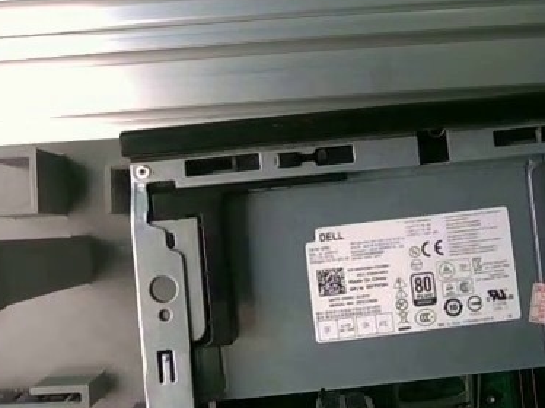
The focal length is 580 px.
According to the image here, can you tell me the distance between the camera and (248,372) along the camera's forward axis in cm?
21.5

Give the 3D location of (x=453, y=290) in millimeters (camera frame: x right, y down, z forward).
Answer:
(68, 32, 212)

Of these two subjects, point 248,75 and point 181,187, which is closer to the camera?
point 181,187

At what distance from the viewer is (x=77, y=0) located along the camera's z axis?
1.265ft

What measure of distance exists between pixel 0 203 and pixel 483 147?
0.305 metres

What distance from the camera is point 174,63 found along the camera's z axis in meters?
0.381

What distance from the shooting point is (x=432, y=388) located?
1.111 feet

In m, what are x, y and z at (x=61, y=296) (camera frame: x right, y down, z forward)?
(-0.133, 0.059, 0.374)

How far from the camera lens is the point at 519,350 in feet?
0.689

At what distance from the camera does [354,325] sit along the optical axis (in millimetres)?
213

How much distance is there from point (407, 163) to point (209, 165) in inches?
2.80

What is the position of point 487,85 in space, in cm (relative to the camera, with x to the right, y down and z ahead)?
(14.1, -7.8, 36.9)

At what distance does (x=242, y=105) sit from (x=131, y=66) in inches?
3.05

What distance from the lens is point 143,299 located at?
203mm

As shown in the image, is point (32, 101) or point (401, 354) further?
point (32, 101)

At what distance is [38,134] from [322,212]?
247 mm

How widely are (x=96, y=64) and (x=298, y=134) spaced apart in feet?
0.747

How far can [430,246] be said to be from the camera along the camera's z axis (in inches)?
8.37

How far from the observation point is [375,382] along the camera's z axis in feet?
0.698

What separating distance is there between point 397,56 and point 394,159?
7.51 inches

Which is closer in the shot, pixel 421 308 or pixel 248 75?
pixel 421 308
